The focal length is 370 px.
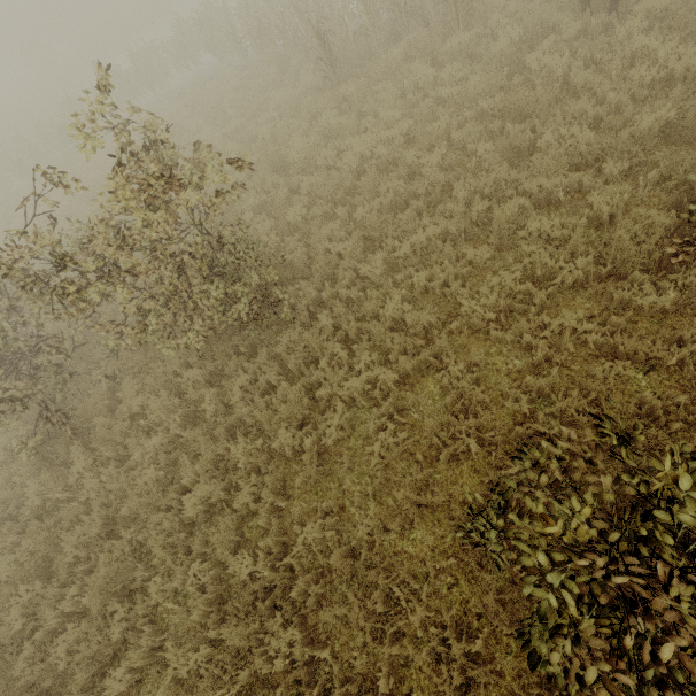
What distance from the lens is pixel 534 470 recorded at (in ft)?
10.2

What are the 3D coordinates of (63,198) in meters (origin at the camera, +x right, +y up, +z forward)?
(-12.01, 6.33, 15.37)

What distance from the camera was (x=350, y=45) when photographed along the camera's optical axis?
1107cm

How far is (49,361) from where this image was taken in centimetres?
715

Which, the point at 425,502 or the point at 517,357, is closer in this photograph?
the point at 425,502

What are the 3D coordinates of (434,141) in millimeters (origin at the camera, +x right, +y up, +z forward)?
(1772, 4223, 7494)

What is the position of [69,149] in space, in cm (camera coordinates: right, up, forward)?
(-1419, 1010, 1853)

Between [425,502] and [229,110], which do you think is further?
[229,110]

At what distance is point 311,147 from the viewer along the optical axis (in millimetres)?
9879

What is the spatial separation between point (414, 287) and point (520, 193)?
2482mm

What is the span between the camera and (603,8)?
7.84 meters

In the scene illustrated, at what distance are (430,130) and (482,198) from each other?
234 cm

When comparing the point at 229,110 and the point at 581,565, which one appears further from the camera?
the point at 229,110

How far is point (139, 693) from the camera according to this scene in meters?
5.08

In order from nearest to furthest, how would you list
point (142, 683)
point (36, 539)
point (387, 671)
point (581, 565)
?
point (581, 565), point (387, 671), point (142, 683), point (36, 539)

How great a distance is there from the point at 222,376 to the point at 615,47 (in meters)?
9.95

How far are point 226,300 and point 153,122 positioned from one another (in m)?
2.80

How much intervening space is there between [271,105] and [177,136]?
4848 millimetres

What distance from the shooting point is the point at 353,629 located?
4479mm

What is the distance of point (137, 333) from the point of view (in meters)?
5.38

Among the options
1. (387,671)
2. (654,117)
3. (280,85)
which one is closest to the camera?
(387,671)

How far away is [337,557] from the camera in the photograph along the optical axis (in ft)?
14.9
